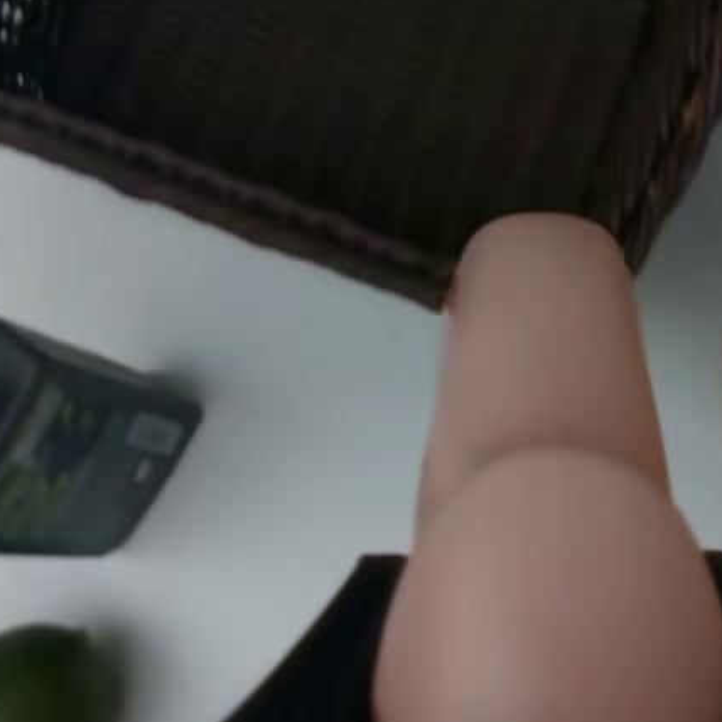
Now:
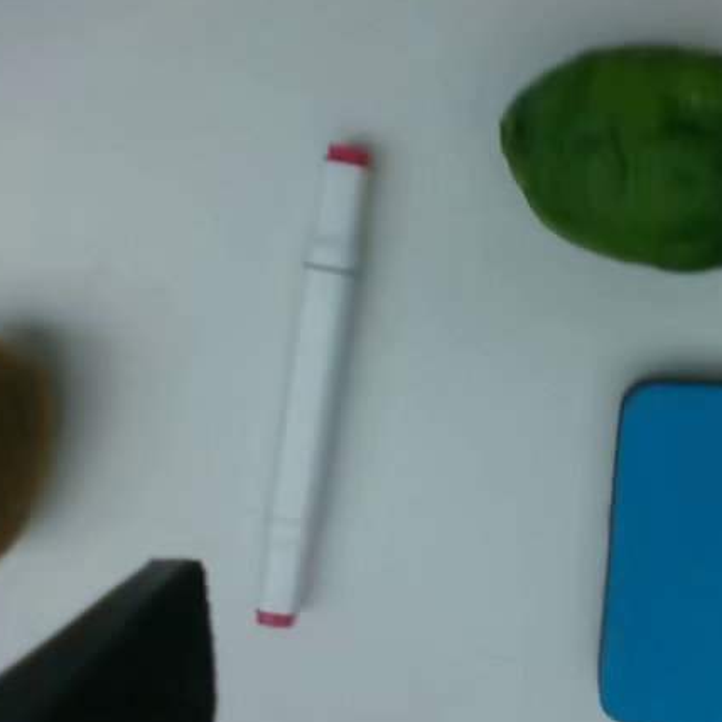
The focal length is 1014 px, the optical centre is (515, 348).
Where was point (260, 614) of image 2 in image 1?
out of view
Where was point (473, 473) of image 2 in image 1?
out of view
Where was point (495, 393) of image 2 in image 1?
out of view
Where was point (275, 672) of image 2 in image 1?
out of view
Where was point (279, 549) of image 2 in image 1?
out of view
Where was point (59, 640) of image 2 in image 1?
on the gripper
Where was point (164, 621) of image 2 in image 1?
on the gripper
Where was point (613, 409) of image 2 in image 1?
out of view
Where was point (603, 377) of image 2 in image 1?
out of view
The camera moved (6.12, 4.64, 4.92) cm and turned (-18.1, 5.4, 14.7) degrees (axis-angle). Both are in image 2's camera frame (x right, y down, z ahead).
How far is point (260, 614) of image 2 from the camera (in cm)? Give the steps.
Same point in image 1: out of view, so can't triangulate
Depth ≈ 32.5 cm
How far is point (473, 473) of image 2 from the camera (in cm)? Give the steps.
Same point in image 1: out of view, so can't triangulate
Depth ≈ 32.7 cm
